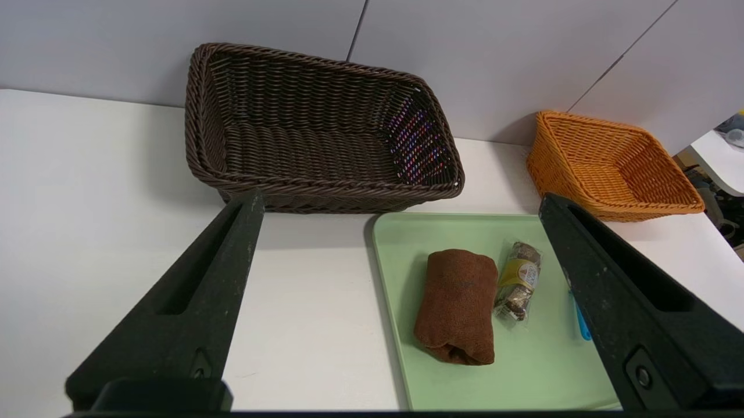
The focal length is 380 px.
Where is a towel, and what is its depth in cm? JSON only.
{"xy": [457, 305], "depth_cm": 38.3}
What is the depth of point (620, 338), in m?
0.08
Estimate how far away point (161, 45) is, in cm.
41.5
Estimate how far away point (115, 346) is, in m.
0.07
